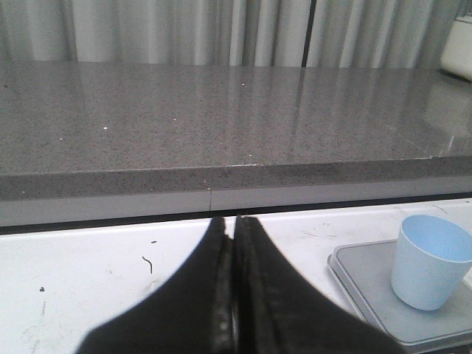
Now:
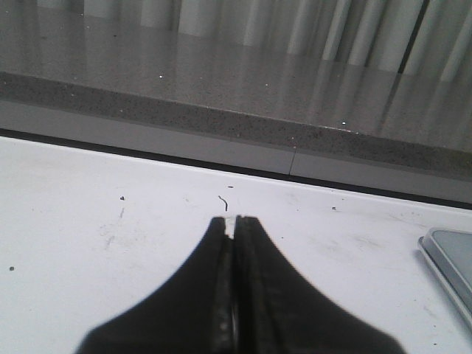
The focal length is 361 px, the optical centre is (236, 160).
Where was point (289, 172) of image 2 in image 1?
[209, 208]
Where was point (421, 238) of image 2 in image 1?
[329, 257]
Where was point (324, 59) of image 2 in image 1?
[232, 65]
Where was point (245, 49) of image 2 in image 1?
[151, 69]
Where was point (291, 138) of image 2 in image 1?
[203, 181]
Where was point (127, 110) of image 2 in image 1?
[30, 190]
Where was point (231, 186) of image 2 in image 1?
[154, 241]
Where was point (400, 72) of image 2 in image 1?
[303, 66]
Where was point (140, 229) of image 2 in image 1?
[65, 323]
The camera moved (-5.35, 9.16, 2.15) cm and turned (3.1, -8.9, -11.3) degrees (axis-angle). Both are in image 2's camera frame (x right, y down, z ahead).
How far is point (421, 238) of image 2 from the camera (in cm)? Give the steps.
Match in image 1: (329, 257)
Lens distortion: small
With the camera's turn undone = (329, 257) rotated by (-3.1, 8.9, 11.3) degrees = (369, 307)
Shift in y = 307 - 238 = 69 px
Pixels from centre = 307 - 160 = 147 px
Depth = (focal length * move down - pixels from centre * move ahead) / shift = (361 * 9.16 - 147 * 2.15) / 69 = (3306.76 - 316.05) / 69 = 2990.71 / 69 = 43.3 cm
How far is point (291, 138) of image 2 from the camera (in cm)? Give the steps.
Match in image 1: (203, 181)
Lens distortion: small
With the camera's turn undone = (203, 181) rotated by (-3.1, 8.9, 11.3) degrees = (253, 199)
Shift in y = 199 - 138 = 61 px
Pixels from centre = 199 - 160 = 39 px
Depth = (focal length * move down - pixels from centre * move ahead) / shift = (361 * 9.16 - 39 * 2.15) / 61 = (3306.76 - 83.85) / 61 = 3222.91 / 61 = 52.8 cm
